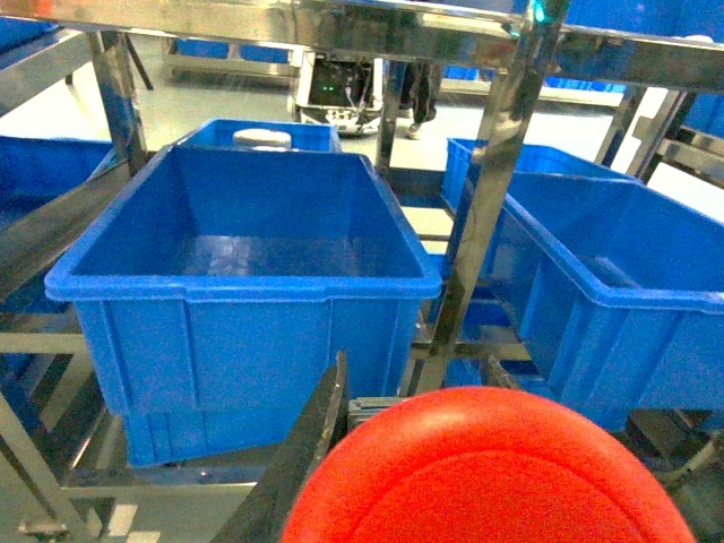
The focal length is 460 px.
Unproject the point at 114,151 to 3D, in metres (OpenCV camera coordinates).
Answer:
(-0.669, -0.334, 1.177)

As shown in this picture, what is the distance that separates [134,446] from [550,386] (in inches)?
29.19

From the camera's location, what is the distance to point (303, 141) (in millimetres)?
1208

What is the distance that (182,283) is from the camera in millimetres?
394

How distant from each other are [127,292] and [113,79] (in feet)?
2.932

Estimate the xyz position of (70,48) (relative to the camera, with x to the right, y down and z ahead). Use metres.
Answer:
(-0.600, -0.460, 0.902)

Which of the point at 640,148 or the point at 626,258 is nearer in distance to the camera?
the point at 626,258

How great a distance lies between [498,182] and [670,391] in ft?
1.109

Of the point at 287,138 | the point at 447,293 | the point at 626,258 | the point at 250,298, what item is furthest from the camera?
the point at 287,138

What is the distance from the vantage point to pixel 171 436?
33.69 inches

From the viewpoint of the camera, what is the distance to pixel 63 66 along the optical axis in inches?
34.71

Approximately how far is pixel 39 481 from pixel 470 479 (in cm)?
100.2

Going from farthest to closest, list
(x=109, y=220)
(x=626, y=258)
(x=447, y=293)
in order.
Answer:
1. (x=626, y=258)
2. (x=447, y=293)
3. (x=109, y=220)

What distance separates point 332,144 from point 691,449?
1050mm

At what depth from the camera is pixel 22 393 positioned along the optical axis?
2.296ft

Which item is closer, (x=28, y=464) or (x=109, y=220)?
(x=109, y=220)

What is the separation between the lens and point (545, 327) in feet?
1.920

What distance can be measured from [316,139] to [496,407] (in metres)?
1.212

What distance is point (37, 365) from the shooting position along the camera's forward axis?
0.878m

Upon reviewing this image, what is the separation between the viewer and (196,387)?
46.6 cm

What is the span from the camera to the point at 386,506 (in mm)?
62

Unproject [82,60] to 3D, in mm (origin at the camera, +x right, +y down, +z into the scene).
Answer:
(-597, -451, 932)

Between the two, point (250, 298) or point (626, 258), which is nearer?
point (250, 298)
